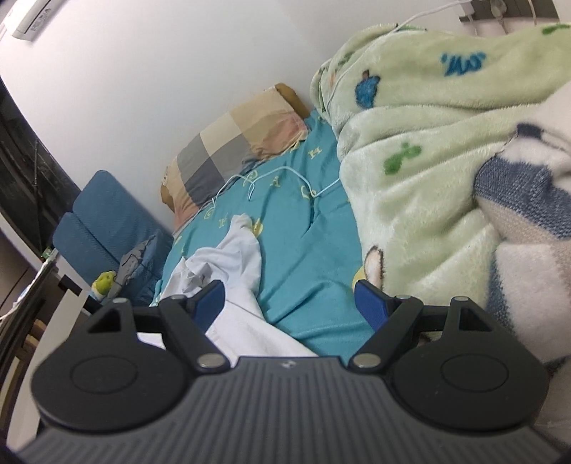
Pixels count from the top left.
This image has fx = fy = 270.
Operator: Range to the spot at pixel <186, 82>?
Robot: 1.142 m
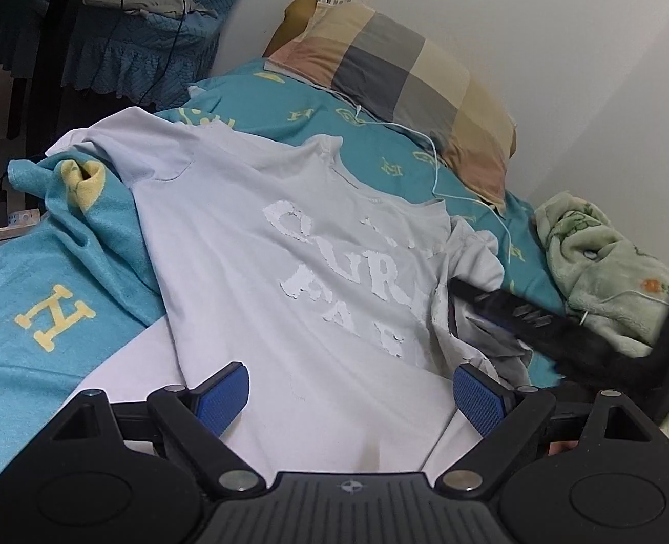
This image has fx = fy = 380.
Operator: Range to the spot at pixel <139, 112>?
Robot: 0.312 m
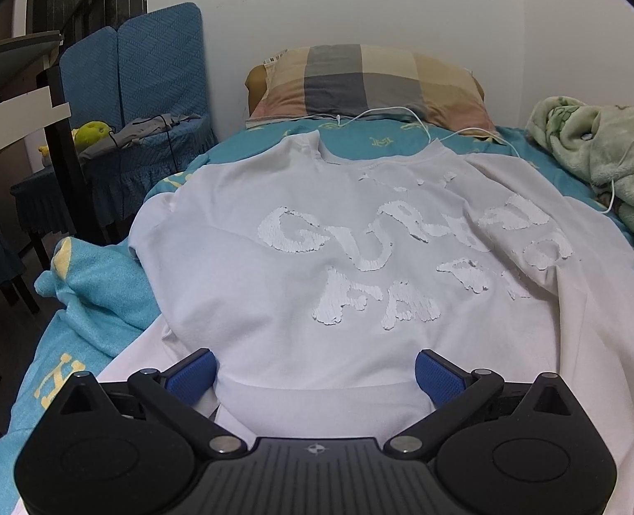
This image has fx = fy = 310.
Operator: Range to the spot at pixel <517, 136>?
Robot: 0.700 m
